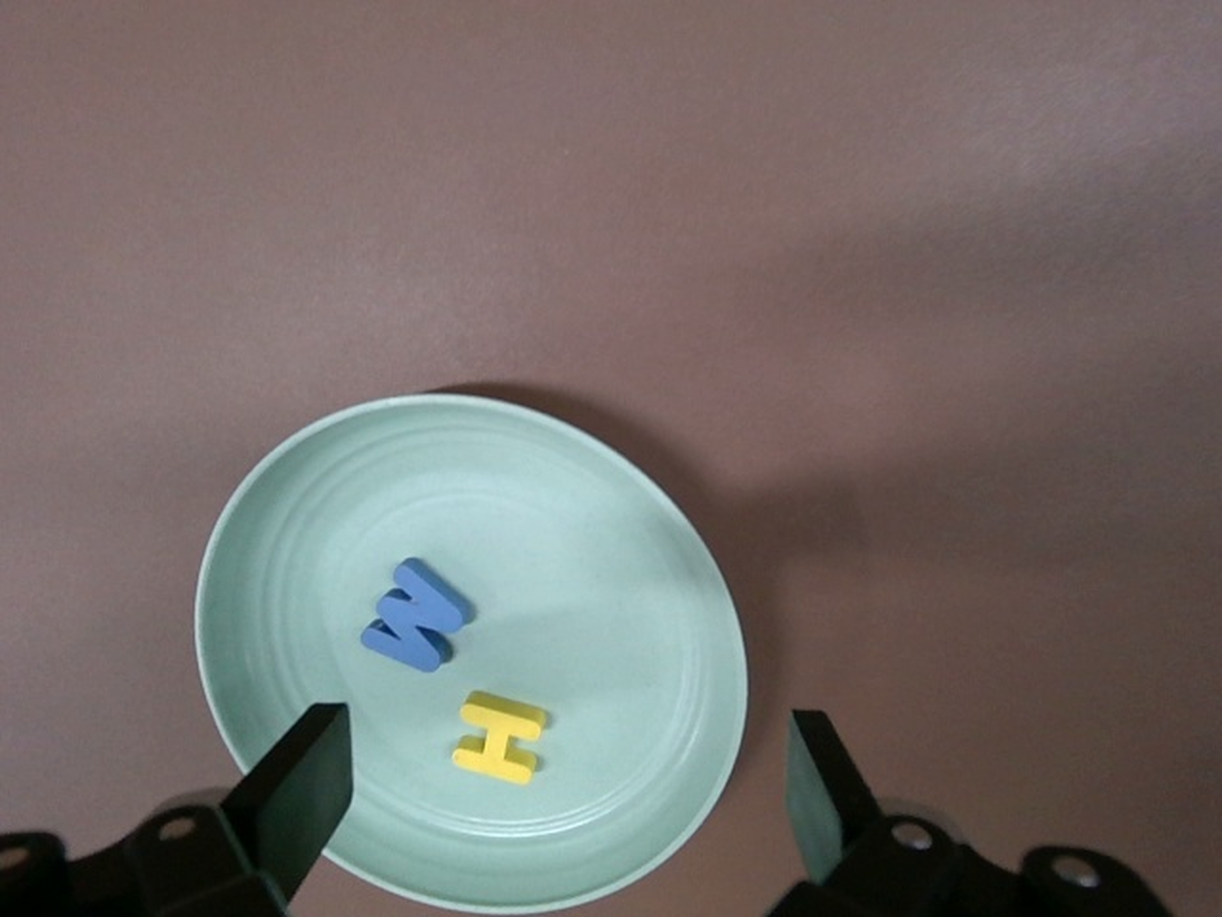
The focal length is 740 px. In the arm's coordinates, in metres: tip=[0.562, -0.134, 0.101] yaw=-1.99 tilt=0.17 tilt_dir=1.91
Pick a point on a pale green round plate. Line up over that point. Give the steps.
Pale green round plate: at (604, 625)
Where the gripper would land: (623, 582)
Gap right in the image ≈ -0.007 m
Gap up in the image ≈ -0.018 m
Image right, in the arm's axes = (cos(yaw), sin(yaw)) = (cos(-1.99), sin(-1.99)) = (-0.407, -0.913)
Image up, in the arm's axes = (-sin(yaw), cos(yaw)) = (0.913, -0.407)
Move = gap right * image right + gap up * image up = -0.007 * (-0.407, -0.913) + (-0.018) * (0.913, -0.407) = (-0.014, 0.014) m
New position = tip + move = (0.562, -0.134) + (-0.014, 0.014) = (0.548, -0.120) m
Distance to move = sqrt((-0.014)^2 + 0.014^2) = 0.01980 m
Lined up before moving (within 0.02 m)? 0.01980 < 0.02, so yes
